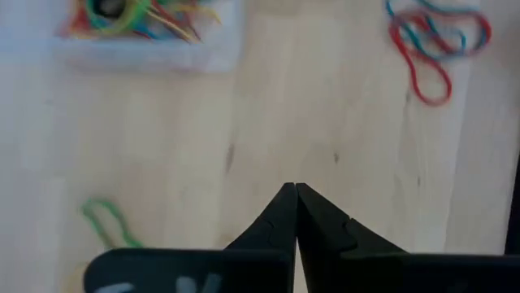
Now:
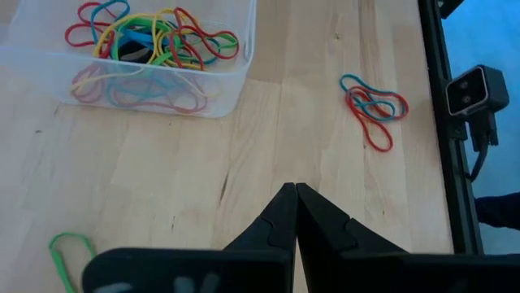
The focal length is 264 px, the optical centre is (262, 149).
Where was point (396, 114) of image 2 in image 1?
[468, 48]
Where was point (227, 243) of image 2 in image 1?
[236, 212]
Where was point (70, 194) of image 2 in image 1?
[89, 165]
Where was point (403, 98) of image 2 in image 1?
[485, 20]
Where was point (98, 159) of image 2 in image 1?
[106, 128]
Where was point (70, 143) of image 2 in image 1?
[78, 113]
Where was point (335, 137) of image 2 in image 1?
[368, 87]
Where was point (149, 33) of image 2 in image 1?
out of view
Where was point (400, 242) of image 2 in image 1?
[433, 216]
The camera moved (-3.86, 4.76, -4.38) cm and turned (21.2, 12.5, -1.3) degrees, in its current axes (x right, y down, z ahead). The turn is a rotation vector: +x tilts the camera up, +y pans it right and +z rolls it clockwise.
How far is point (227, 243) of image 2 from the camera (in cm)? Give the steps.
In image 1: (236, 212)
Lens distortion: small
With the camera's turn undone = (236, 212) rotated by (-21.2, -12.5, 1.3) degrees = (161, 337)
Disparity in y = 337 - 243 = 94 px
Pixels from centre = 337 - 149 = 188 px
Depth = (focal length * move down - pixels from centre * move ahead) / disparity = (264 * 4.76 - 188 * (-4.38)) / 94 = (1256.64 - (-823.44)) / 94 = 2080.08 / 94 = 22.1 cm
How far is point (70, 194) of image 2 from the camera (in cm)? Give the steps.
In image 1: (89, 165)
Lens distortion: small
With the camera's turn undone = (89, 165) rotated by (-21.2, -12.5, 1.3) degrees = (-38, 280)
Disparity in x = -38 - 70 = -108 px
Pixels from centre = -38 - 262 = -300 px
Depth = (focal length * move right - pixels from centre * move ahead) / disparity = (264 * (-3.86) - (-300) * (-4.38)) / (-108) = (-1019.04 - 1314) / (-108) = -2333.04 / (-108) = 21.6 cm
